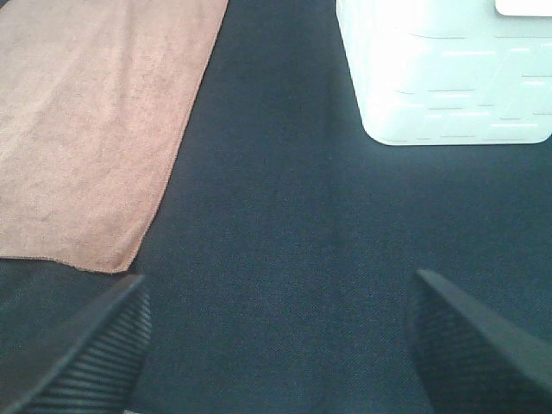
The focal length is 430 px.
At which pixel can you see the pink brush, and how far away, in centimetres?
Not visible
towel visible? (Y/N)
Y
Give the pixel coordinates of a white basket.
x=441, y=78
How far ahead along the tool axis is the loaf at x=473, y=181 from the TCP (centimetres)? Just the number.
No loaf visible
